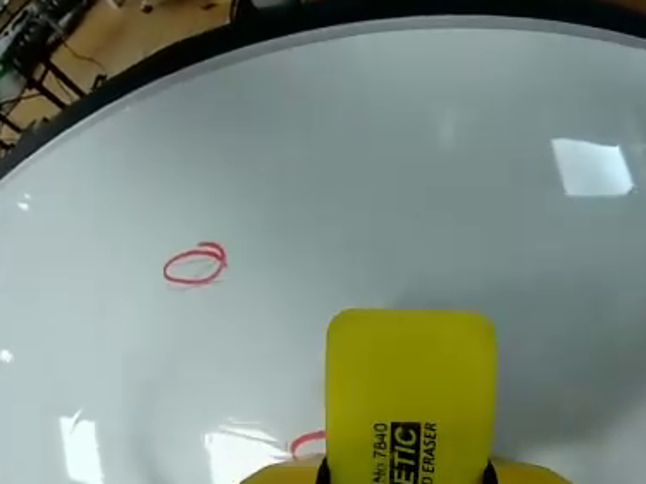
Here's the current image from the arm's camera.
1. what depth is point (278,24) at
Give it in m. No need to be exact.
It's roughly 0.23 meters from the lens.
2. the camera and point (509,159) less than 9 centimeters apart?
nope
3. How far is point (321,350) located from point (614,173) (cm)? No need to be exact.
It comes to 16 centimeters.
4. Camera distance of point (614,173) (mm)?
Roughly 135 millimeters.
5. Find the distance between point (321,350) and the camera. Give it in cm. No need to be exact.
14 centimeters, roughly.
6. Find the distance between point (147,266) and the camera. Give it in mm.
The depth is 185 millimeters.
